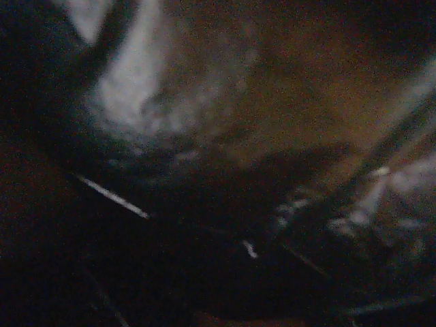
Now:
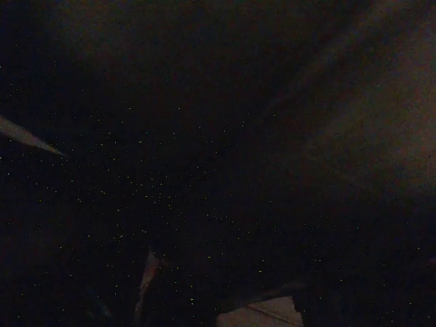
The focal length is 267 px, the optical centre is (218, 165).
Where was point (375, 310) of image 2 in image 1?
on the gripper
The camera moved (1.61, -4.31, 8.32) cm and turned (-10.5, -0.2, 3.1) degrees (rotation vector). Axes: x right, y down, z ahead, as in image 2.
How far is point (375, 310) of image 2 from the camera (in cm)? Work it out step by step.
In image 1: it moves with the camera, so can't triangulate
Depth ~ 6.2 cm
